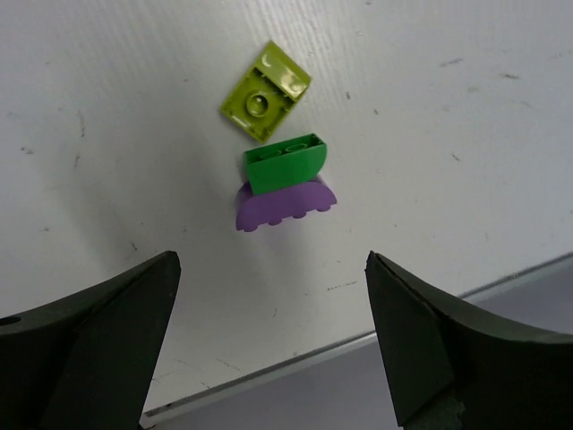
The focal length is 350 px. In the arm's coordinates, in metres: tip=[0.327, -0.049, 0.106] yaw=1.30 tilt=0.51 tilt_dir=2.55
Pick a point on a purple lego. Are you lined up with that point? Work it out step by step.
Purple lego: at (267, 208)
Going straight down, the gripper lands at: (257, 205)
Error right in the image ≈ 0.006 m
Error up in the image ≈ -0.002 m
Image right, in the arm's axes = (cos(yaw), sin(yaw)) = (cos(1.30), sin(1.30)) = (0.267, 0.964)
Image up, in the arm's axes = (-sin(yaw), cos(yaw)) = (-0.964, 0.267)
Move = error right * image right + error up * image up = 0.006 * (0.267, 0.964) + (-0.002) * (-0.964, 0.267) = (0.004, 0.005) m
New position = tip + move = (0.327, -0.049) + (0.004, 0.005) = (0.331, -0.044) m
Distance to move = sqrt(0.004^2 + 0.005^2) = 0.006 m
Lined up (within 0.02 m)? 0.006 < 0.02, so yes
